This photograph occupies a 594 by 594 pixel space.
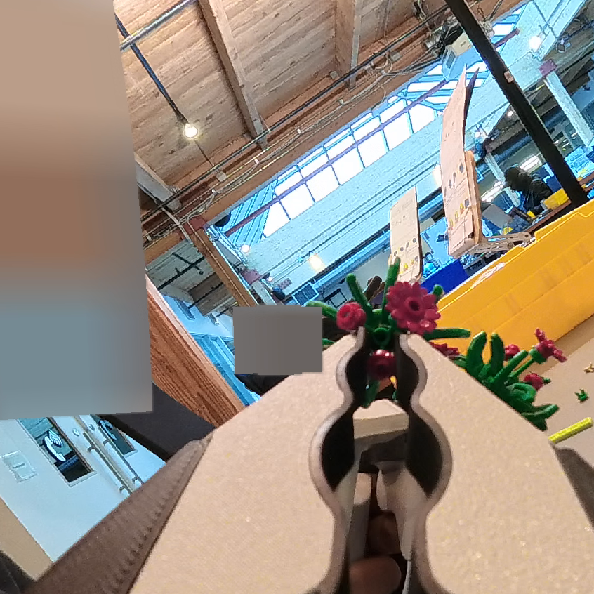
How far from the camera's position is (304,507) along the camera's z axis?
0.08 meters

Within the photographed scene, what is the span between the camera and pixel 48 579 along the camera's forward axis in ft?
0.24

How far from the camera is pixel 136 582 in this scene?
7.0cm

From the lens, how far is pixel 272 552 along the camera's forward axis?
72mm

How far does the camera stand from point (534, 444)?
0.09m
